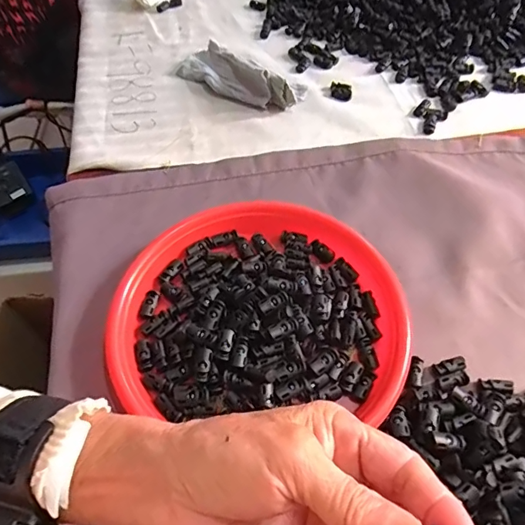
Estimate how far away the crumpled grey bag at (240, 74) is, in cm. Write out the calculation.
Endpoints: (190, 55), (292, 105)
Real size: about 15.1 cm
Apparent size = sqrt((292 - 190)^2 + (105 - 55)^2) = 114 px
Focal length: about 460 px
Distance = focal length * real size / apparent size = 460 * 15.1 / 114 = 60.9 cm
